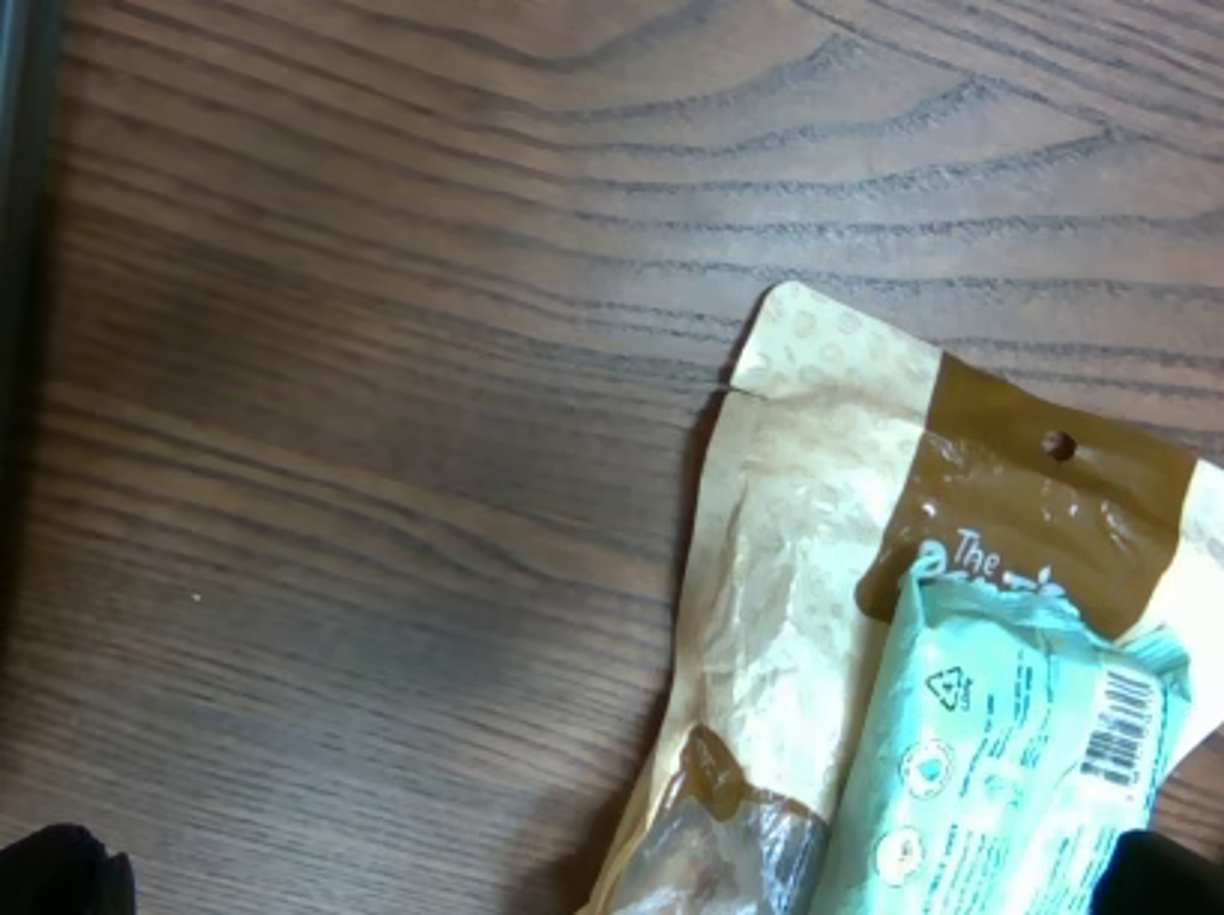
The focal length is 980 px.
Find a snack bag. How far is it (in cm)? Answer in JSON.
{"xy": [890, 461], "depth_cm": 21.4}
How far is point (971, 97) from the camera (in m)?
0.210
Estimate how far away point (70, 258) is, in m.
0.216
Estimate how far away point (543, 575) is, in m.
0.238
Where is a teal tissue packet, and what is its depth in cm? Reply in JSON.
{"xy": [1024, 716], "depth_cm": 20.5}
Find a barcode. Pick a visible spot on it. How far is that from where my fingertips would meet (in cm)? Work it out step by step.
Where the fingertips would meet: pixel (569, 884), depth ≈ 9.5 cm
Barcode: pixel (1123, 722), depth ≈ 21.3 cm
Forward = object depth - fingertip depth = 21.3 - 9.5 = 11.8 cm
Right of the fingertips ≈ 12.1 cm
Down from the fingertips ≈ 0.6 cm
Straight-line distance = √(forward² + right² + down²) = √(11.8² + 12.1² + 0.6²) = 16.9 cm
